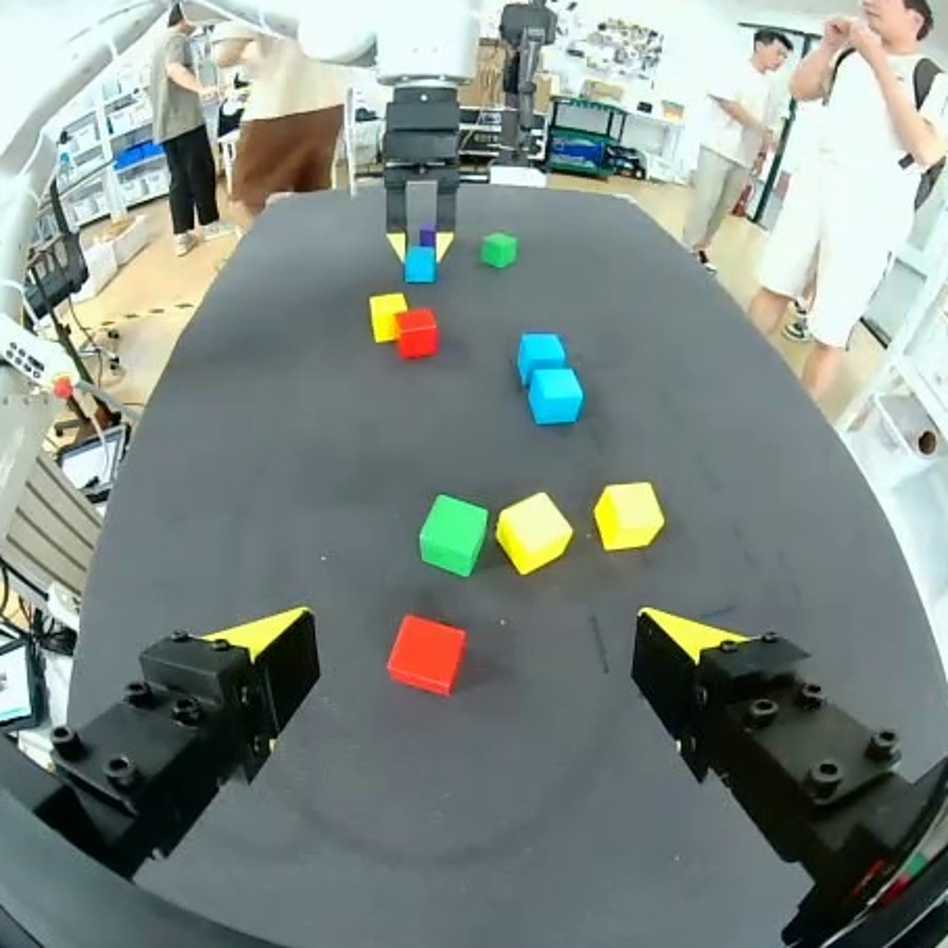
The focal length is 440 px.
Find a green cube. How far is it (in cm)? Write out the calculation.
Pixel: (452, 533)
Edges: (440, 566), (465, 501)
Size in pixels = √((465 - 440)² + (566 - 501)²) = 70 px
Physical size ≈ 3.9 cm
Distance = focal length × physical size / size in pixels = 440 × 3.9 / 70 = 24.5 cm
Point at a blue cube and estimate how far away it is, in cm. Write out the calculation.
Pixel: (554, 387)
Edges: (555, 368), (555, 422)
Size in pixels = 422 - 368 = 54 px
Physical size ≈ 4.0 cm
Distance = focal length × physical size / size in pixels = 440 × 4.0 / 54 = 32.6 cm
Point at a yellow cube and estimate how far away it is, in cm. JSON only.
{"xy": [531, 527], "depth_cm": 23.8}
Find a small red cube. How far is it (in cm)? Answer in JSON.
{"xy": [429, 648], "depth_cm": 19.2}
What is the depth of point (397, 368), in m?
0.354
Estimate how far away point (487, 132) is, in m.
2.751
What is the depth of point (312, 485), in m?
0.276
